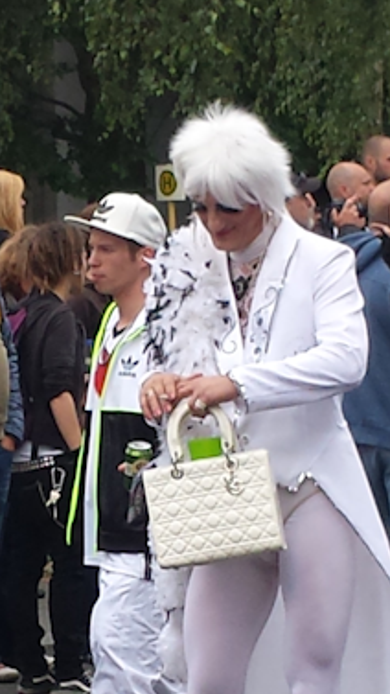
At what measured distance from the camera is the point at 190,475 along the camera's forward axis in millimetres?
5528

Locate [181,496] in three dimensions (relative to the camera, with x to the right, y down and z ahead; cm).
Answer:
(-3, 34, 554)

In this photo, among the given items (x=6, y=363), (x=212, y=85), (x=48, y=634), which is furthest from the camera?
(x=212, y=85)

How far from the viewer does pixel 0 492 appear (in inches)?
343

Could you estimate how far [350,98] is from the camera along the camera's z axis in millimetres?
29114

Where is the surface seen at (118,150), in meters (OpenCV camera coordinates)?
(-1.38, -3.55, 44.51)

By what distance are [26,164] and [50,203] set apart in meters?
4.88

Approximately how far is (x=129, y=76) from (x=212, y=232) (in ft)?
119

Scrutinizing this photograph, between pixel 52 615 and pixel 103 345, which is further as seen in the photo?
pixel 52 615

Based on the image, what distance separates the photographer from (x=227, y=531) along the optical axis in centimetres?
549

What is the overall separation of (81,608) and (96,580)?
0.18 m

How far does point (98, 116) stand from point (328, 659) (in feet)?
127

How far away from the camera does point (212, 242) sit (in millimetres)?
5905

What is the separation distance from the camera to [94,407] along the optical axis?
22.9 ft

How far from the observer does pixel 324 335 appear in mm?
5712

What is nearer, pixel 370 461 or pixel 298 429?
pixel 298 429

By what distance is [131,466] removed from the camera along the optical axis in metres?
6.72

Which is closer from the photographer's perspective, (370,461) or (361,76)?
(370,461)

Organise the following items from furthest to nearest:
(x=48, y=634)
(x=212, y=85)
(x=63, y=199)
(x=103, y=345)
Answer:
1. (x=63, y=199)
2. (x=212, y=85)
3. (x=48, y=634)
4. (x=103, y=345)

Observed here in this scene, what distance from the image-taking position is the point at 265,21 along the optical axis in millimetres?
26741

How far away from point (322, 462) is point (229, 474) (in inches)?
15.2

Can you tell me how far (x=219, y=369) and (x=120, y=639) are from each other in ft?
4.74

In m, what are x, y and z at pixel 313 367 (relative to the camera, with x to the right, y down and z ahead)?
(0.27, 0.05, 5.61)
